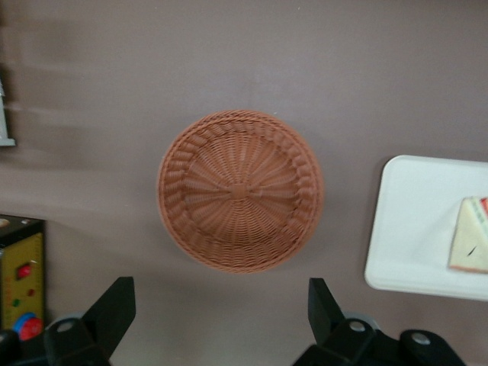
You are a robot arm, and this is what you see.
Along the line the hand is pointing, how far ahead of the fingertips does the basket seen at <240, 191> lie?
39.8 cm
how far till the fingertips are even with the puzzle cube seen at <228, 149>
No puzzle cube visible
